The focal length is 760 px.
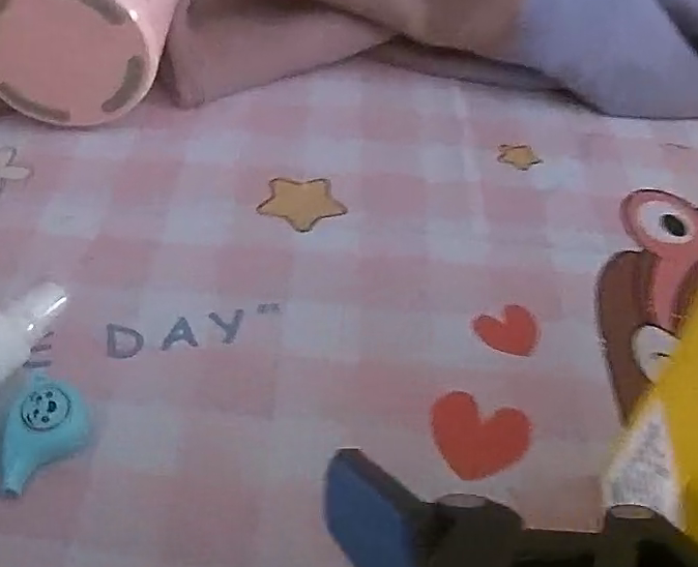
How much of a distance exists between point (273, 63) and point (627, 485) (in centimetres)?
26.8

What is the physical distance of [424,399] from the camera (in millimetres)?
258

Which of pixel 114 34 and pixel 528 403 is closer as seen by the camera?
pixel 528 403

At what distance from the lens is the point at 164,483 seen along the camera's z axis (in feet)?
0.737

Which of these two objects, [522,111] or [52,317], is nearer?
[52,317]

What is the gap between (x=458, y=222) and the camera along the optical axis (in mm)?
324

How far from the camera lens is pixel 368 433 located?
0.246 metres

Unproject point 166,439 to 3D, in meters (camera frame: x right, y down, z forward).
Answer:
(-0.057, 0.050, 0.237)

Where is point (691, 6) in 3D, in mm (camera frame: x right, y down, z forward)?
(211, -157, 406)

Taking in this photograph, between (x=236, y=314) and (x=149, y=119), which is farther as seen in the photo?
(x=149, y=119)

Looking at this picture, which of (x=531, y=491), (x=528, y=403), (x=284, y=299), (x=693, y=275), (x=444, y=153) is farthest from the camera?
(x=444, y=153)

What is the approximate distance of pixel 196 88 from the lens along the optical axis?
363 millimetres

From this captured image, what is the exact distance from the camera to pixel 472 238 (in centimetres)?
31.8

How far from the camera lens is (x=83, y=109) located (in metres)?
0.339

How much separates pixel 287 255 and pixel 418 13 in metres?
0.163

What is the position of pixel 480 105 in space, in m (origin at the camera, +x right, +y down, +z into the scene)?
(0.070, -0.091, 0.391)

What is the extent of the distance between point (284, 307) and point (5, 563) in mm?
133

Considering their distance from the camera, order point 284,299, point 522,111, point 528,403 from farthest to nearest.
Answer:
point 522,111, point 284,299, point 528,403

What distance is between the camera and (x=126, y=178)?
1.075 ft

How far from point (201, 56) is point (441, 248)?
15.6 centimetres

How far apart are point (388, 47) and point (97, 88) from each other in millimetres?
163

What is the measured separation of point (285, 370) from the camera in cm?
26.1

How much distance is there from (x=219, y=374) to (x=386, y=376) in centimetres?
5.7
